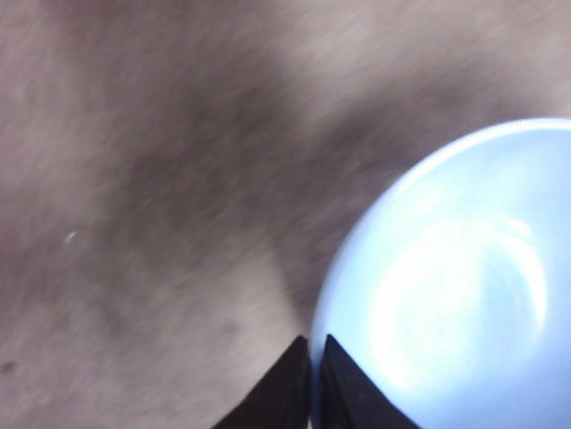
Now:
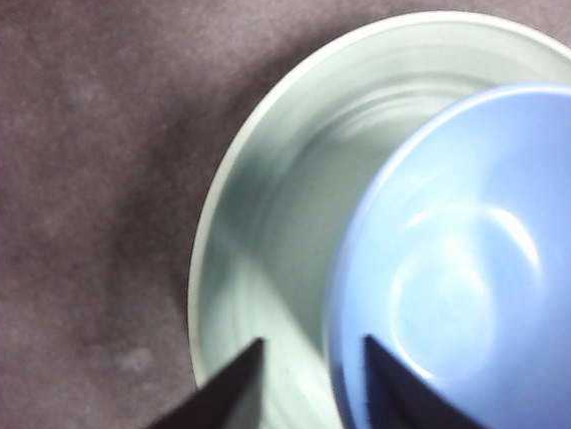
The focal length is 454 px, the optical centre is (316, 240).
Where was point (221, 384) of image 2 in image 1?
on the gripper
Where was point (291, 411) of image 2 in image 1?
out of view
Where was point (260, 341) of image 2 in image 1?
on the gripper
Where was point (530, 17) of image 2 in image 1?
out of view
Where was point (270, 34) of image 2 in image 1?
out of view
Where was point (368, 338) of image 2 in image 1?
on the gripper
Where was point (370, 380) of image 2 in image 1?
on the gripper
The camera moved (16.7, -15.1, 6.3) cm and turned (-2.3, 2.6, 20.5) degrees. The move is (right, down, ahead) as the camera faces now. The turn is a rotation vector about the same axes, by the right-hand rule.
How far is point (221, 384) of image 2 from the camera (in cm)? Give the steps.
Match in image 1: it moves with the camera, so can't triangulate
Depth: about 9.5 cm
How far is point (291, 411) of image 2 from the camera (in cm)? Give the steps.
Match in image 1: out of view, so can't triangulate
Depth: about 16.2 cm
